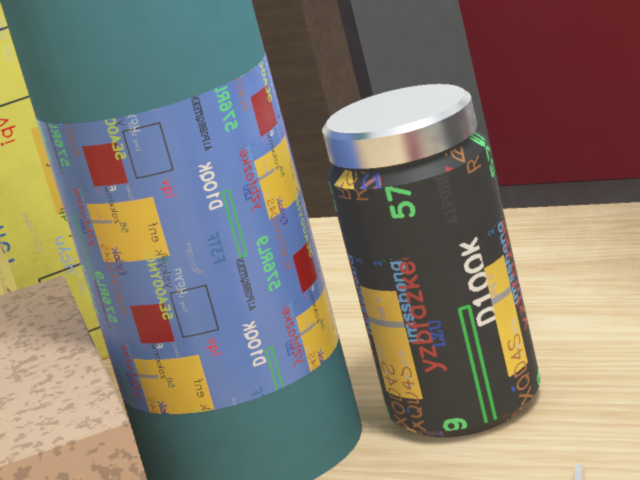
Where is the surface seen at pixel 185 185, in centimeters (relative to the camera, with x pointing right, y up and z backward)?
(-4.7, 1.9, -62.2)

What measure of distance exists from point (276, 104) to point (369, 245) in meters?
0.063

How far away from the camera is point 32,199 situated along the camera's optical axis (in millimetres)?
808

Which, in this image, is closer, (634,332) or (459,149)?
(459,149)

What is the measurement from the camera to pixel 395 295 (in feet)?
2.130

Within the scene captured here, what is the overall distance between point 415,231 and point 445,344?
1.79 inches

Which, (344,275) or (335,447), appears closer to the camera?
(335,447)

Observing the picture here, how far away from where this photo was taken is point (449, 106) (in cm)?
63.7

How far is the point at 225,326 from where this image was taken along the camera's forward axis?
639 mm

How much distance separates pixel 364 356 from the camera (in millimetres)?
766

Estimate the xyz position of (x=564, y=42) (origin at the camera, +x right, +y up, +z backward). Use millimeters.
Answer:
(489, 395, -3531)

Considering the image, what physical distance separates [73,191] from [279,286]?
0.270 ft

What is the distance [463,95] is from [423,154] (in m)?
0.031

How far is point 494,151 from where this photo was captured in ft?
12.178

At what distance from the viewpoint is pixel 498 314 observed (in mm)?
655

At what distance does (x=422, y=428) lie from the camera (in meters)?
0.668

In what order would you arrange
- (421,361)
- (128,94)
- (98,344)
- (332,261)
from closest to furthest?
(128,94)
(421,361)
(98,344)
(332,261)

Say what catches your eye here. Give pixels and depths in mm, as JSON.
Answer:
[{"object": "jar", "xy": [431, 260], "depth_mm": 641}]
